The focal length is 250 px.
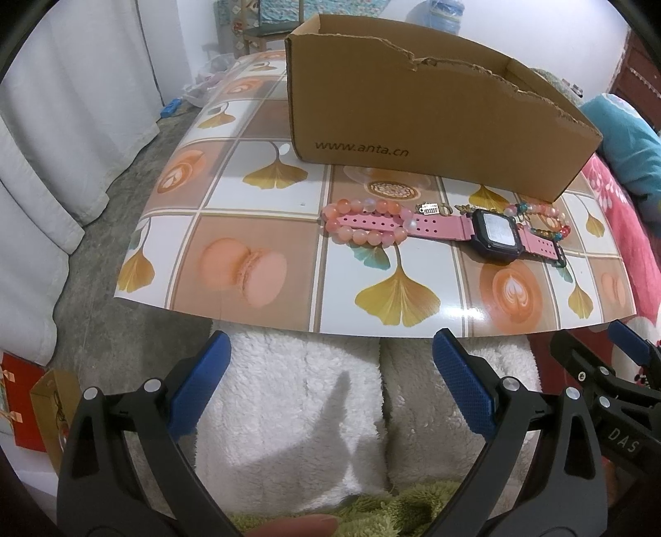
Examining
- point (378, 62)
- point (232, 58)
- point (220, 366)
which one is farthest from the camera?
point (232, 58)

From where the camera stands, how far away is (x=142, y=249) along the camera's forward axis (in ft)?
0.528

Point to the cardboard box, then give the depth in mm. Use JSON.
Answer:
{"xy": [413, 120], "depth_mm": 160}

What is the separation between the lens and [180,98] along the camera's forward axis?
114.4cm

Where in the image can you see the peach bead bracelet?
(364, 225)

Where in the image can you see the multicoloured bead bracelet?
(545, 219)

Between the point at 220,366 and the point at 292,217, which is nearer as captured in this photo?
the point at 220,366

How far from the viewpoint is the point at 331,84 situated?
14.0 centimetres

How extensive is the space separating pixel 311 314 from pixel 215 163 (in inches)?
6.61

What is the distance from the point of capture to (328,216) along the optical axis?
17.3 cm

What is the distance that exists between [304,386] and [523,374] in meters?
0.183

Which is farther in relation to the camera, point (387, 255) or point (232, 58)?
point (232, 58)

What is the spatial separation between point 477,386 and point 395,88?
17.3 centimetres

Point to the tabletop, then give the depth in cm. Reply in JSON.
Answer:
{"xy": [265, 215], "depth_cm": 17.8}

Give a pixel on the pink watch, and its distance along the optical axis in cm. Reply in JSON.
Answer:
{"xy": [463, 229], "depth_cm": 17.1}

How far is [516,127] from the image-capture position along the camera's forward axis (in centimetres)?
14.3

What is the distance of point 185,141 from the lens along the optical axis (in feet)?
0.770

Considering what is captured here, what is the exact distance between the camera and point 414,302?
15.1 centimetres

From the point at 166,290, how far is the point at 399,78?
21.1 cm

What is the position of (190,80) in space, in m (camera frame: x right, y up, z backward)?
(-0.867, 1.112, -1.065)

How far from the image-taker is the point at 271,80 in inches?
12.16

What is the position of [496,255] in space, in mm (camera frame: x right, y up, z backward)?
(123, 6, -161)
